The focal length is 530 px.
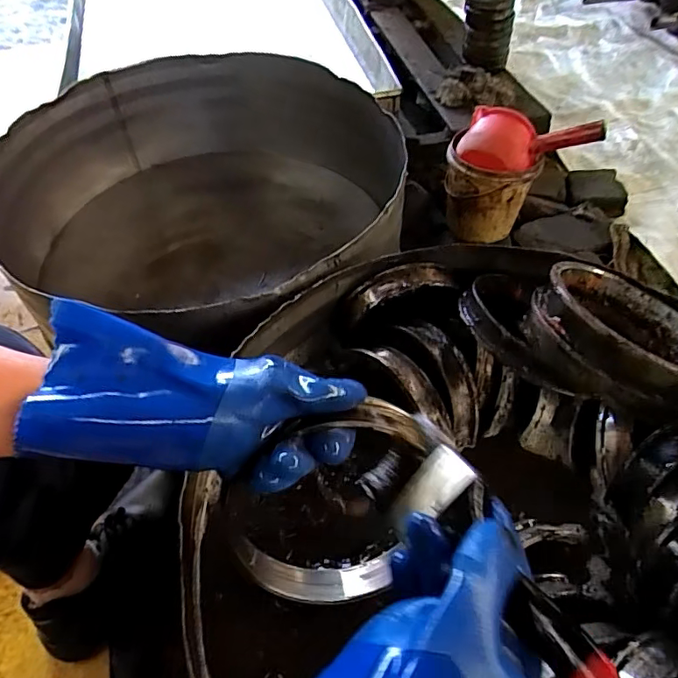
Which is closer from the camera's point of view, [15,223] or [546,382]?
[546,382]

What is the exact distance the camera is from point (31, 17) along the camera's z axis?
178.5 cm

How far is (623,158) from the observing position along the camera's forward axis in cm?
129.1

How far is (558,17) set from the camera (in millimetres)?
1763

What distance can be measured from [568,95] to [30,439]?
162.1 cm

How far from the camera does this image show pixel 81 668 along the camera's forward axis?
68.2cm

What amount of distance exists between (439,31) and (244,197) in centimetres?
90.4

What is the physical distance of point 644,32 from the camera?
160.9 cm

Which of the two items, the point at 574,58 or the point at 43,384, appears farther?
the point at 574,58

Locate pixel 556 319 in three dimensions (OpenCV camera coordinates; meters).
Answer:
(0.194, -0.018, 0.469)

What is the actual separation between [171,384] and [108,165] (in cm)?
75.5

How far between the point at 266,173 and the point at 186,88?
0.20 m

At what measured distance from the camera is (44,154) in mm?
825

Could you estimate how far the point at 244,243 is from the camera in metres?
0.90

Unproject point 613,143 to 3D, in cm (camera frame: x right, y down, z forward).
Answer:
(68.8, -49.0, 131.6)

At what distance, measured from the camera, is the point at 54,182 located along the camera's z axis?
0.86 metres

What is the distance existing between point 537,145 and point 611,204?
1.033 feet

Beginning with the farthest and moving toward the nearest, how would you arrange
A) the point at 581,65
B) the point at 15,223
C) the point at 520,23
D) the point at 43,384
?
the point at 520,23 > the point at 581,65 > the point at 15,223 > the point at 43,384

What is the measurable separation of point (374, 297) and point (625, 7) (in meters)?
1.69

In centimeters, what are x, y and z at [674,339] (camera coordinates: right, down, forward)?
(34.2, 0.0, 53.5)

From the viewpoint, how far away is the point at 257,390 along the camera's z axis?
349 mm

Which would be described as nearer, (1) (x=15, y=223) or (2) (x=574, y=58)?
(1) (x=15, y=223)

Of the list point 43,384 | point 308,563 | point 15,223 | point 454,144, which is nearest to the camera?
point 43,384
